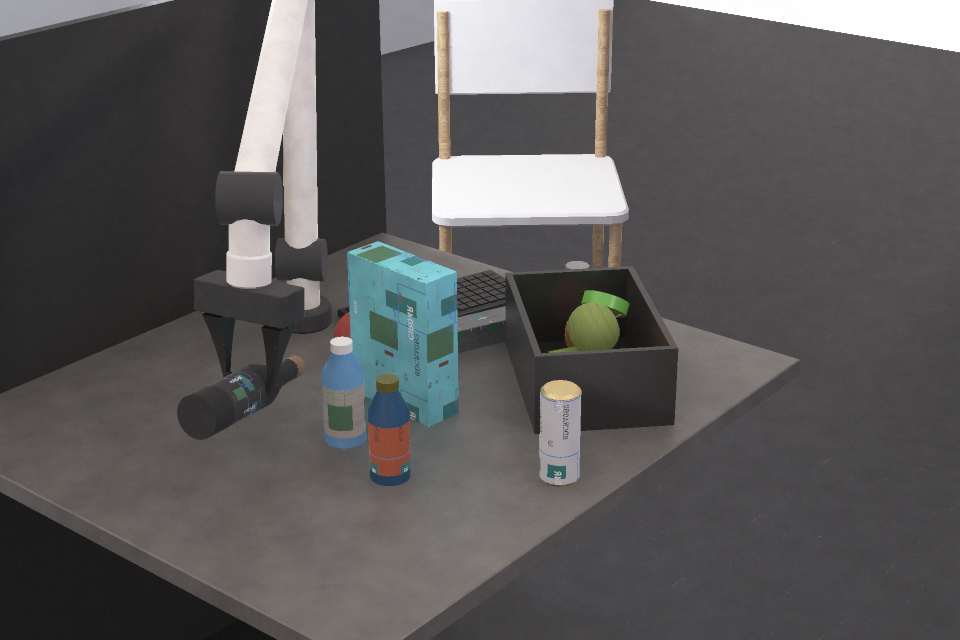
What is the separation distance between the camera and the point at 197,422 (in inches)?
78.38

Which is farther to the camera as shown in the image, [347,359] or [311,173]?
[311,173]

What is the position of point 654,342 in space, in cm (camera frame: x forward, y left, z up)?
(227.7, -25.3, -3.3)

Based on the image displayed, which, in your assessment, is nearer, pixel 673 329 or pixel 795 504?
pixel 673 329

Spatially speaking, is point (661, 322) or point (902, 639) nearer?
point (661, 322)

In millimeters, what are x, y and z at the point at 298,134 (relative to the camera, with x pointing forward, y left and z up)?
(2435, 281, 287)

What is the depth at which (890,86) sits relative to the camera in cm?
601.9

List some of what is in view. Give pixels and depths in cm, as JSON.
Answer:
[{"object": "box", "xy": [406, 327], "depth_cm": 218.8}]

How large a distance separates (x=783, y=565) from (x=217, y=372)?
1.237 metres

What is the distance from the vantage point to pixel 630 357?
7.121ft

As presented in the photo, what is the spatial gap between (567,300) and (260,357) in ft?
1.586

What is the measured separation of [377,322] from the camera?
2.233 m

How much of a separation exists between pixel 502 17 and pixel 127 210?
1.503 metres

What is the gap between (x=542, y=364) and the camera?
2.158 metres

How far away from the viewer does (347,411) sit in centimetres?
214.4

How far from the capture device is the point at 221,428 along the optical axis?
1.999 m

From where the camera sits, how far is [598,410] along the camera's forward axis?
2199 mm

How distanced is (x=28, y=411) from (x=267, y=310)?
1.595 ft
